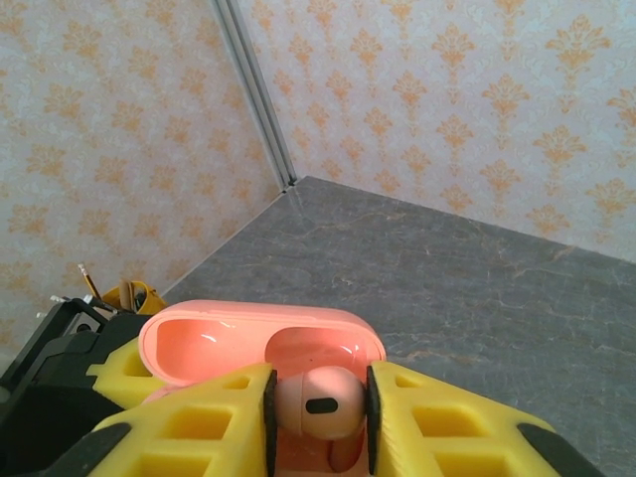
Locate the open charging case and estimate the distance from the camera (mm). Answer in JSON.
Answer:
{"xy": [234, 339], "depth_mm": 97}

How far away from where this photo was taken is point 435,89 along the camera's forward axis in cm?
56.4

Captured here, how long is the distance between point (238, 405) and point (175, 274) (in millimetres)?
803

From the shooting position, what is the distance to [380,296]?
591 mm

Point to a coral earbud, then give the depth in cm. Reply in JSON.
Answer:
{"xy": [316, 397], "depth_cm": 8.3}

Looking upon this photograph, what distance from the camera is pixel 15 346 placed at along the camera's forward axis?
0.628 meters

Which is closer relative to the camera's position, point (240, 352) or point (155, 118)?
point (240, 352)

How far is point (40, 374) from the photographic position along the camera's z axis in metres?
0.112

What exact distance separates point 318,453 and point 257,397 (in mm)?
30

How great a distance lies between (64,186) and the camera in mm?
617

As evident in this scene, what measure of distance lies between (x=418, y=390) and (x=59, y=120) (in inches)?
27.34

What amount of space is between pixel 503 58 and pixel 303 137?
44.7cm

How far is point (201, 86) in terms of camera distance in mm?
740

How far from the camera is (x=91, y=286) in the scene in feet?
1.822

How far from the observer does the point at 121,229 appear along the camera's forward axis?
704 mm

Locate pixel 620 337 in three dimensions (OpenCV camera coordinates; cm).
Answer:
(35.3, 12.1, 45.4)

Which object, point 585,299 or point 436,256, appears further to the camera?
point 436,256

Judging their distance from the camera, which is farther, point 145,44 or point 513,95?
point 145,44

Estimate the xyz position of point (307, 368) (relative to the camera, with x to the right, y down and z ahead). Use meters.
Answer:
(-0.004, 0.032, 0.095)
